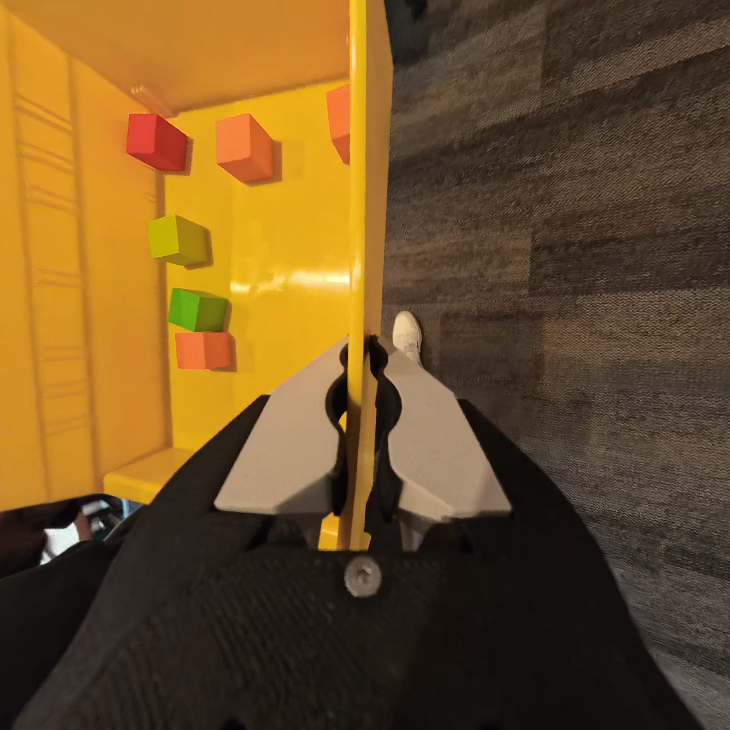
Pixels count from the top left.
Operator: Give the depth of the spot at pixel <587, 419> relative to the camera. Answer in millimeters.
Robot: Roughly 865 mm
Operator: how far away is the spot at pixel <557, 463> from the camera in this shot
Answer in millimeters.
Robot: Roughly 914 mm
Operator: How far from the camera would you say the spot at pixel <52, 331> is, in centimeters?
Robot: Roughly 19.3 cm
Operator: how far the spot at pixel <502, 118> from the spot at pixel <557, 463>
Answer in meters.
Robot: Roughly 1.025 m
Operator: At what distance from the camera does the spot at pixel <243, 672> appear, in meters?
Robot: Roughly 0.041 m
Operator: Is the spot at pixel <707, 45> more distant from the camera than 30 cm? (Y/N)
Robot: Y
